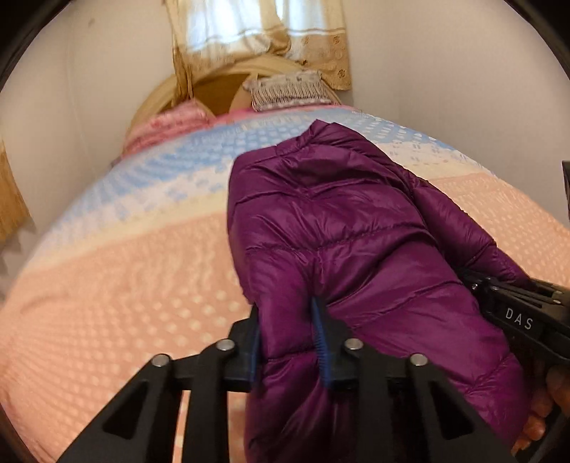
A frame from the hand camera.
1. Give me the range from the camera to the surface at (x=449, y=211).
5.8 in
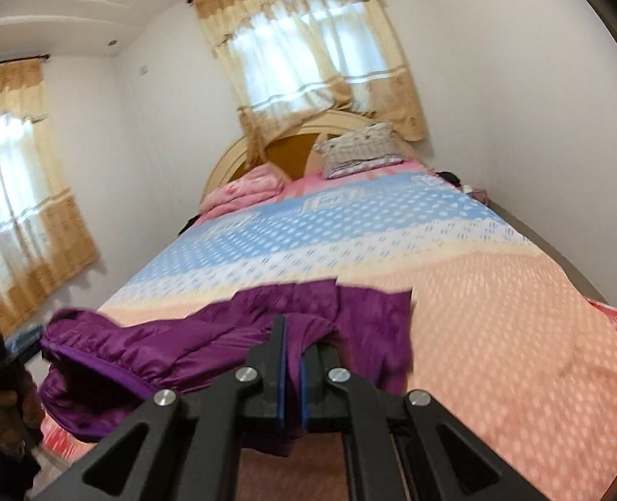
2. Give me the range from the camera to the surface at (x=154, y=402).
2.3 in
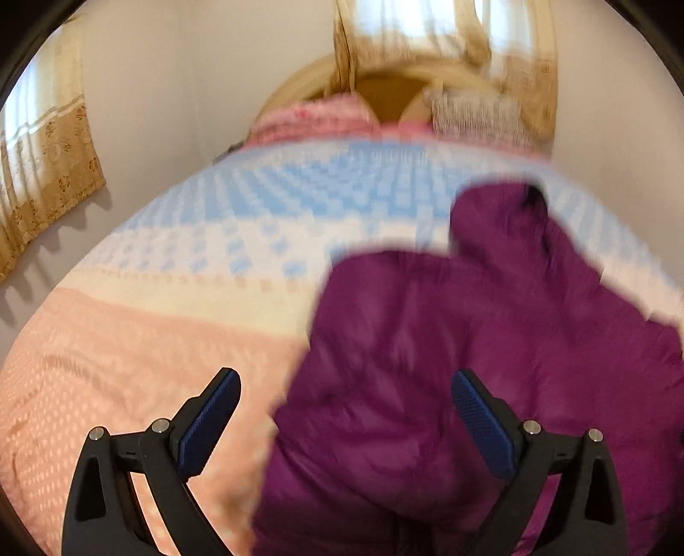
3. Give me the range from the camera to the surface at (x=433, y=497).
4.2 in
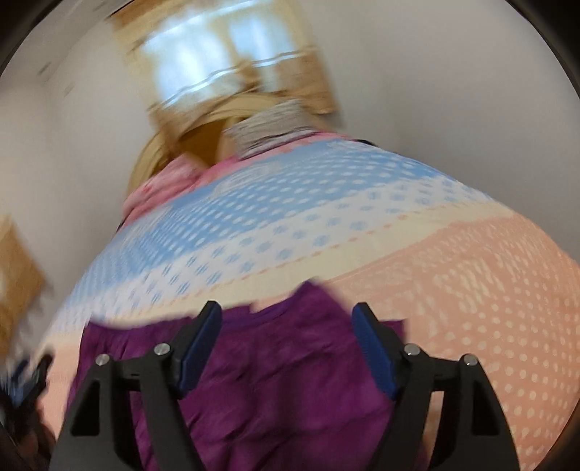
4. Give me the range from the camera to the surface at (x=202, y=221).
25.8 in
